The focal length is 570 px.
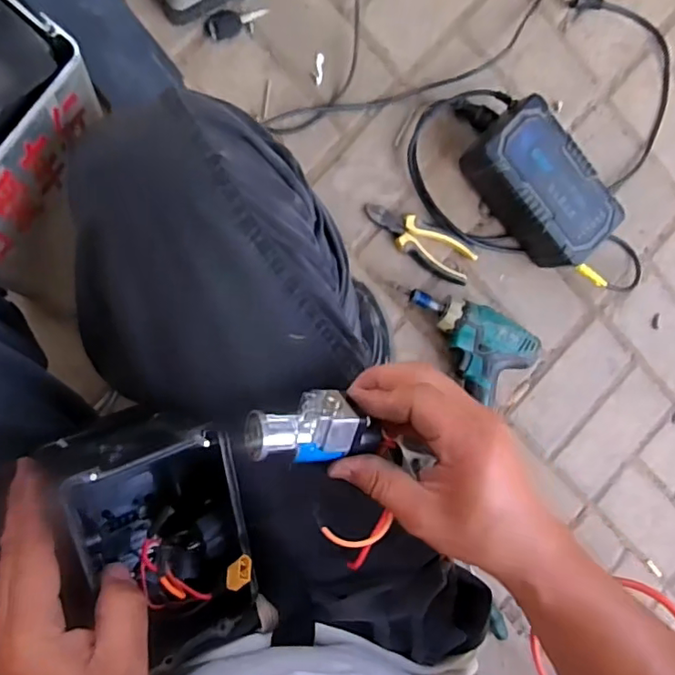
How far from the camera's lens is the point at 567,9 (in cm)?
80.8

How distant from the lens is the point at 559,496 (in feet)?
2.654

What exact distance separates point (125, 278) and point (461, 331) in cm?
51.3

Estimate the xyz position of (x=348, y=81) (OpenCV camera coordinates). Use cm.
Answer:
(0.9, -30.3, 73.7)

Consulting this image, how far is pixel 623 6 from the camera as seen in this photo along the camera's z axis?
830 mm

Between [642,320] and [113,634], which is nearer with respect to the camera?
[113,634]

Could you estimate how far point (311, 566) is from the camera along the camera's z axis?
0.343 m

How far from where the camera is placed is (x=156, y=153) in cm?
28.5

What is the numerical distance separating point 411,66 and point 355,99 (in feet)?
0.268

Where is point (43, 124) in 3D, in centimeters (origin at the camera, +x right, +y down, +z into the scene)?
(-15.6, -10.9, 30.4)

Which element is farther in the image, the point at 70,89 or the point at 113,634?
the point at 70,89

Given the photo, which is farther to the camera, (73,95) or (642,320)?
(642,320)

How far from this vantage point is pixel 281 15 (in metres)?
0.724

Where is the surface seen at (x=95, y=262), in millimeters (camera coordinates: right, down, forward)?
(-132, -39, 305)

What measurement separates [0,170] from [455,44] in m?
0.633

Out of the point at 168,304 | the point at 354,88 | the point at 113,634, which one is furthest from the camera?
the point at 354,88

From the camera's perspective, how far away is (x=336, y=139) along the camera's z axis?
2.415ft

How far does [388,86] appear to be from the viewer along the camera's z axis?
29.50 inches

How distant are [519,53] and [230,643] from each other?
2.512 ft

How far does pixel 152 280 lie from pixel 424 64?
591 millimetres

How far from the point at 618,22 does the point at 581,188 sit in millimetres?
259

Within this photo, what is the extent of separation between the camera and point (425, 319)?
76.1 cm

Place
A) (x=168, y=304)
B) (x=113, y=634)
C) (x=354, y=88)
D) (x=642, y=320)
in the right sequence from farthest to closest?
(x=642, y=320), (x=354, y=88), (x=168, y=304), (x=113, y=634)
